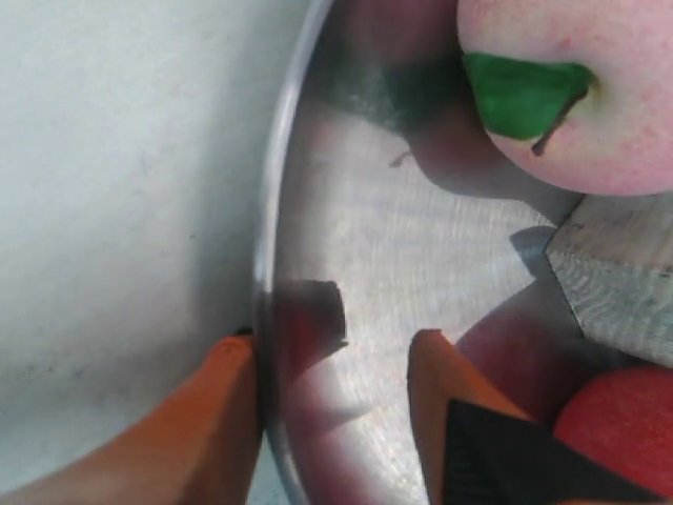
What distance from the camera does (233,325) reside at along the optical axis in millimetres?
116

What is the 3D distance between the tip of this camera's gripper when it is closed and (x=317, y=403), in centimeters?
1.0

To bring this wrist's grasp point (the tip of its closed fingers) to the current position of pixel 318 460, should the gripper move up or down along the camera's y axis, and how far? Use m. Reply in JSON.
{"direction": "down", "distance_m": 0.022}

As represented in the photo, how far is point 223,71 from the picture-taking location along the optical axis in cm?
10.7

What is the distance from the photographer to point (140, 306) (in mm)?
104

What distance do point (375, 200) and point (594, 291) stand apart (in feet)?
0.24

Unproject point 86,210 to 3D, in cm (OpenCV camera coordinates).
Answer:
(-4.6, -0.3, 9.6)

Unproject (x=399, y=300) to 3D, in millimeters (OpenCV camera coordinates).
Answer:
(16, 18, 131)

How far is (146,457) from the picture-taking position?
6.8 cm

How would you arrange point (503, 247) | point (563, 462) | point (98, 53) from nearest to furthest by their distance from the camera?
point (563, 462), point (98, 53), point (503, 247)

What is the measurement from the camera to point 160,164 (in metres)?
0.10

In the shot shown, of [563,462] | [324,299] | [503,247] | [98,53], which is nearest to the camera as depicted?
[563,462]

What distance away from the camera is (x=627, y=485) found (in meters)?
0.06

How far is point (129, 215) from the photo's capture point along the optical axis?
0.10 metres

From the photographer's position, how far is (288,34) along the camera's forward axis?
0.12 meters

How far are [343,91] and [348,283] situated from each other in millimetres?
44

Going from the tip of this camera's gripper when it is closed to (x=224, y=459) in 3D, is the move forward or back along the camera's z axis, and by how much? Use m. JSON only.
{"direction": "back", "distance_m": 0.036}

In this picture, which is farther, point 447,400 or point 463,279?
point 463,279

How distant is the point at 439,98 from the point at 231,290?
6.9cm

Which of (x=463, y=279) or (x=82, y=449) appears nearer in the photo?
(x=82, y=449)

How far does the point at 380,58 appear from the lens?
11.9 cm

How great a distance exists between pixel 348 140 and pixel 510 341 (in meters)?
0.08

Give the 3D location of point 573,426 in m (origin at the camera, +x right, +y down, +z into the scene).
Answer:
(0.068, 0.056, 0.148)

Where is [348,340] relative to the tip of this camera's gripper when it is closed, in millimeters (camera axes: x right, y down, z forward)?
(2, -5, 4)

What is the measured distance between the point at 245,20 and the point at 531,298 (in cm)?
10.9

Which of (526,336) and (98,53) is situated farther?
(526,336)
